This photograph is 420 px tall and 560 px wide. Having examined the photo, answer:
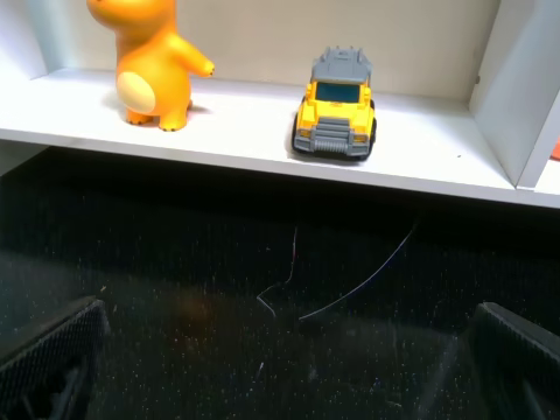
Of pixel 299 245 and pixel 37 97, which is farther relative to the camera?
pixel 37 97

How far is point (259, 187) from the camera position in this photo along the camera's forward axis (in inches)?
17.26

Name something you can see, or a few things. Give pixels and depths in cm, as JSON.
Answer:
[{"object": "yellow truck", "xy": [335, 105], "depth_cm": 27.1}]

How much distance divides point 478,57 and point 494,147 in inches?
5.30

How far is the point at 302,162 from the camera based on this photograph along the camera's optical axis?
11.61 inches

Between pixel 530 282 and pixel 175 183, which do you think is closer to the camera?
pixel 530 282

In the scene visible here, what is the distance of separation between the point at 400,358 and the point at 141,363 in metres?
0.176

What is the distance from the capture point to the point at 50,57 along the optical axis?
0.481m

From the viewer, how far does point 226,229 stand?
14.72 inches

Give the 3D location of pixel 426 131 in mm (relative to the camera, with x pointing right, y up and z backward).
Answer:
(135, 73, -354)

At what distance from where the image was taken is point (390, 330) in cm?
28.1

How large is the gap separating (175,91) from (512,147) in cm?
27.1

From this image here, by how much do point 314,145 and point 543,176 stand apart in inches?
6.79

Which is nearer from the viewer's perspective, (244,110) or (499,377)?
(499,377)

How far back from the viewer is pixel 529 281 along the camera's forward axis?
32.7 centimetres

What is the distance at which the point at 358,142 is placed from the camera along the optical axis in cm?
27.1

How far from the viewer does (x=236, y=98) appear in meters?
0.411

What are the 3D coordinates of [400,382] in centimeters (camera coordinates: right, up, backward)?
(7.8, -11.2, -24.7)
